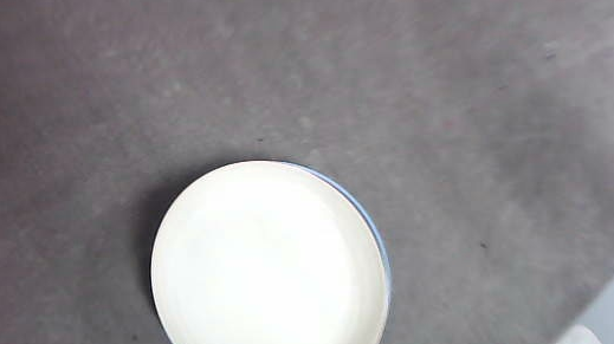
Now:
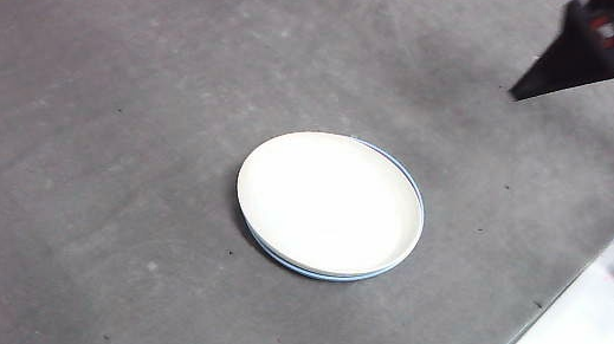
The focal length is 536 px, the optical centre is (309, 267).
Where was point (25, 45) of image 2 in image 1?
out of view
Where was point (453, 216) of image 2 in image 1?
[418, 286]
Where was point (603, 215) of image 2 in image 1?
[574, 290]
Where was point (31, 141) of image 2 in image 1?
out of view
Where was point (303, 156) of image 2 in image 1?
[246, 192]
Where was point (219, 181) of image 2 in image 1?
[122, 217]
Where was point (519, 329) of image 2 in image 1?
out of view
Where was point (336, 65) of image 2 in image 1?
[303, 23]
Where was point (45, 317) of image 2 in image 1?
out of view
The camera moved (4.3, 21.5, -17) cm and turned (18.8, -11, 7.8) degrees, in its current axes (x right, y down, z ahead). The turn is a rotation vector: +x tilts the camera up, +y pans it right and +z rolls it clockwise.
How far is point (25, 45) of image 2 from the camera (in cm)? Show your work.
Same point in image 1: out of view, so can't triangulate
Estimated depth ≈ 68.1 cm
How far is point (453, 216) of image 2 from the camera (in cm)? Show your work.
Same point in image 1: (418, 286)
Lens distortion: small
With the camera's turn undone = (418, 286) rotated by (-18.8, 11, -7.8) degrees = (558, 453)
Shift in y = 453 - 216 = 237 px
Pixels from centre = 453 - 267 = 186 px
Depth = (focal length × move down - pixels from centre × move ahead) / shift = (536 × 21.5 - 186 × (-17)) / 237 = (11524 - (-3162)) / 237 = 14686 / 237 = 62.0 cm
